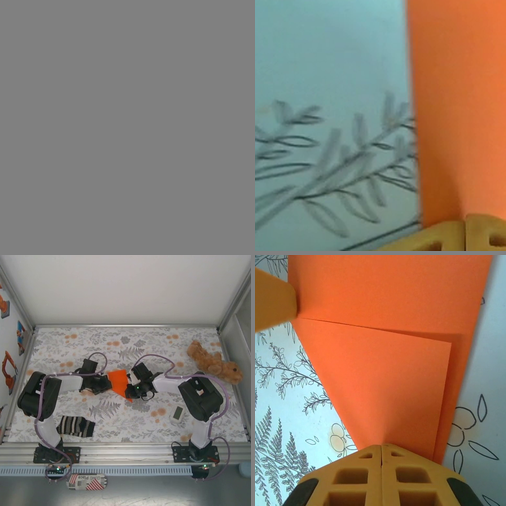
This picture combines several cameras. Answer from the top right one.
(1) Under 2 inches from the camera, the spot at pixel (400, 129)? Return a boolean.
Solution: False
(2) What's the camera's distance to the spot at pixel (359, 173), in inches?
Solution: 3.2 inches.
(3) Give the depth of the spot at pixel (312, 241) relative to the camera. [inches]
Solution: 3.2 inches.
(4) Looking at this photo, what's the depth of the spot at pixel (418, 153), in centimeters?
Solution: 8.5 centimeters.
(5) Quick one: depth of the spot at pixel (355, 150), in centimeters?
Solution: 7.8 centimeters.
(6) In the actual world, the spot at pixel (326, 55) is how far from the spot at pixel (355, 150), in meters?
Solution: 0.016 meters.
